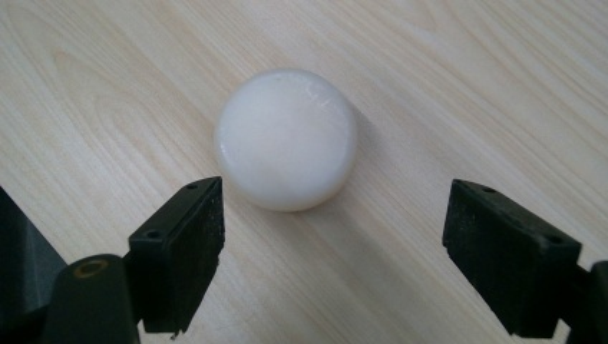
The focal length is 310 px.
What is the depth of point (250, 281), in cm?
16.1
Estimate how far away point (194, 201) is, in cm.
8.0
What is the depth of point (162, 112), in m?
0.17
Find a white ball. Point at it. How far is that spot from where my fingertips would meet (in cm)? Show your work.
Where the fingertips would meet: at (327, 195), depth ≈ 11.2 cm
White ball: at (286, 129), depth ≈ 13.6 cm
Ahead = object depth - fingertip depth = 13.6 - 11.2 = 2.4 cm
Right of the fingertips ≈ -1.6 cm
Down from the fingertips ≈ -2.7 cm
Distance = sqrt(ahead^2 + right^2 + down^2) = sqrt(2.4^2 + (-1.6)^2 + (-2.7)^2) = 4.0 cm
